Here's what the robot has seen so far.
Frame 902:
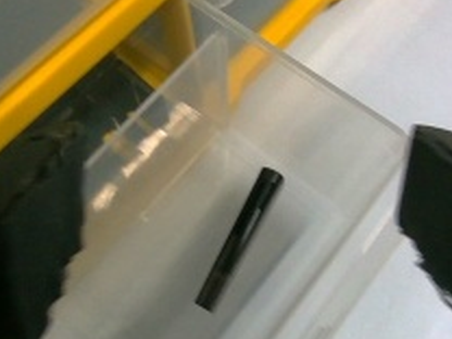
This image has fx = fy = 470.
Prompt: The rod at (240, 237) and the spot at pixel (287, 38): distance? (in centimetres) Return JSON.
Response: {"value_cm": 11.5}

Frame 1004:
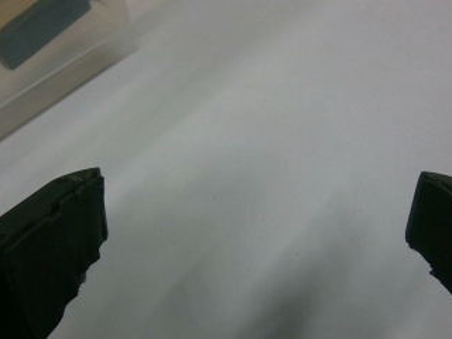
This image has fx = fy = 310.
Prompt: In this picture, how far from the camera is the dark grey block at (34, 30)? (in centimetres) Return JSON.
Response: {"value_cm": 15.5}

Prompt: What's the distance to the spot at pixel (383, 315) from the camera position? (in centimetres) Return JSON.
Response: {"value_cm": 12.4}

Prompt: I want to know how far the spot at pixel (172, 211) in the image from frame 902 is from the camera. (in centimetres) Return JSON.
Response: {"value_cm": 22.8}

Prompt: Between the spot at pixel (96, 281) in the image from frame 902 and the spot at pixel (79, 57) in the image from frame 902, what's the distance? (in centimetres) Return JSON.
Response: {"value_cm": 12.3}

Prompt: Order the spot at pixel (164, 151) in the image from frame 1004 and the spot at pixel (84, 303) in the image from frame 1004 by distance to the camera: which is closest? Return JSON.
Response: {"value": "spot at pixel (84, 303) in the image from frame 1004"}

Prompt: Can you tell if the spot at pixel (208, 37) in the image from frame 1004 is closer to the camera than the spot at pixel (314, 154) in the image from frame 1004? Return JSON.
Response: {"value": false}

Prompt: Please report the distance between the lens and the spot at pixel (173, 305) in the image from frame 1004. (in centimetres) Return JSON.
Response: {"value_cm": 12.3}

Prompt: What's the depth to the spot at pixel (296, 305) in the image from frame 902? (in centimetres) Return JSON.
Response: {"value_cm": 21.2}

